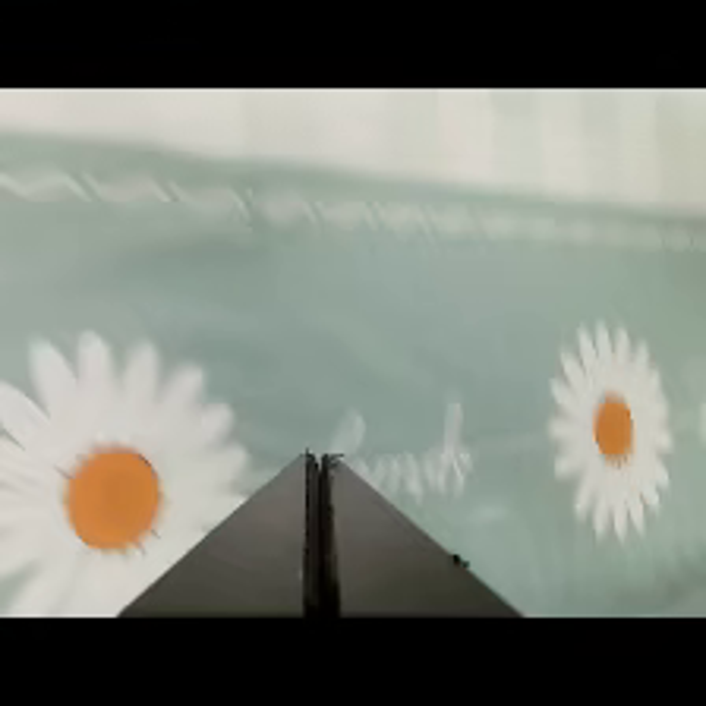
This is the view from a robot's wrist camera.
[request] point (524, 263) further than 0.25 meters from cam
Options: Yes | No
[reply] Yes
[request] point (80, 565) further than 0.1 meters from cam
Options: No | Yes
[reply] Yes
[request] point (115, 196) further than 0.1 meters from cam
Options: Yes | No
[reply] Yes
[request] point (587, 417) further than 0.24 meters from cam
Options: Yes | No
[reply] Yes
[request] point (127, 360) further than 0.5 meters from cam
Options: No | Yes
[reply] No
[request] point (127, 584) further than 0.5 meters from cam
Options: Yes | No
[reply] No
